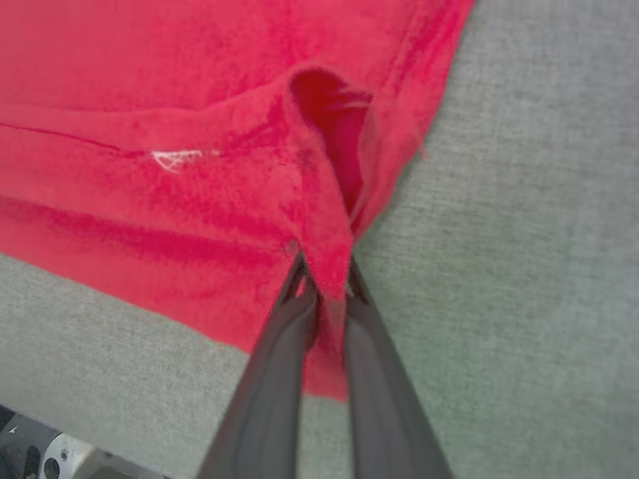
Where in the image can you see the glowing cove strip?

I can't answer that: there isn't a glowing cove strip in the photo.

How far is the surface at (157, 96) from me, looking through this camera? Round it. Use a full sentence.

The estimated depth of the surface at (157, 96) from the camera is 12 centimetres.

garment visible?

yep

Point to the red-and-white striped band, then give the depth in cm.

This photo doesn't show any red-and-white striped band.

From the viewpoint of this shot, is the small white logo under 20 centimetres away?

yep

